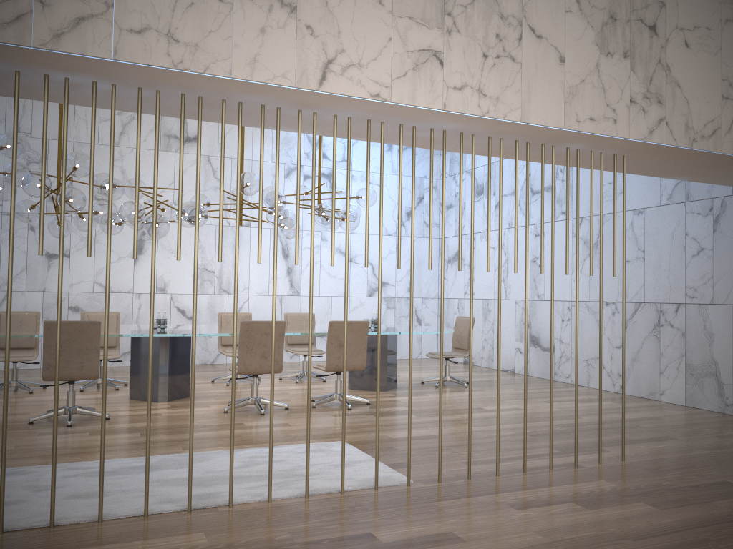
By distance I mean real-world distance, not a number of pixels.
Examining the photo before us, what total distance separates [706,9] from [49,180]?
20.9ft

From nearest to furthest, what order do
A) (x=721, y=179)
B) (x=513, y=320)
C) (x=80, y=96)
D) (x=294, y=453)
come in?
(x=80, y=96) → (x=294, y=453) → (x=721, y=179) → (x=513, y=320)

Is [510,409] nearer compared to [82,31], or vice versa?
[82,31]

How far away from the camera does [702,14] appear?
5.14 meters

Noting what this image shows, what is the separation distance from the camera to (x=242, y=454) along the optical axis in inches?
194

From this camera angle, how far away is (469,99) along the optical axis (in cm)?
422

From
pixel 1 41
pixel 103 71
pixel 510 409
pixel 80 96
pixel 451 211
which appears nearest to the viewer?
pixel 1 41

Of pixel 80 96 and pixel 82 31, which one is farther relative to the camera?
pixel 80 96

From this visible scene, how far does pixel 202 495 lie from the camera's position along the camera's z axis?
3.95 m

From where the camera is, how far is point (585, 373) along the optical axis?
9.30 m

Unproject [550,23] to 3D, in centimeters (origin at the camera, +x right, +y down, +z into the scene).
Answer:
(131, -179, 451)

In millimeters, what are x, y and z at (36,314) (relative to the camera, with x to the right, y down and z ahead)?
(-4353, 524, 8365)

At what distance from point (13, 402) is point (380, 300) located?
5.18m

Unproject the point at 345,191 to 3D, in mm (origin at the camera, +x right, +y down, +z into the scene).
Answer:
(-415, -1627, 12490)

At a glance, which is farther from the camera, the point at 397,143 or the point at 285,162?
the point at 285,162

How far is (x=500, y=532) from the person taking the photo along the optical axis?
136 inches

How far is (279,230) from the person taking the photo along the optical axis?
7962 millimetres

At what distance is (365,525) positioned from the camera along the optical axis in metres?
3.54

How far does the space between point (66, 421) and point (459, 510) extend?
4214 millimetres

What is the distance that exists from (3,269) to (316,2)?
8487mm

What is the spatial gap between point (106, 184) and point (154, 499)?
14.3 ft

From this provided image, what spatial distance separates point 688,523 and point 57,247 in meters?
9.86

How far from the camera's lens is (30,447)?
5.16m
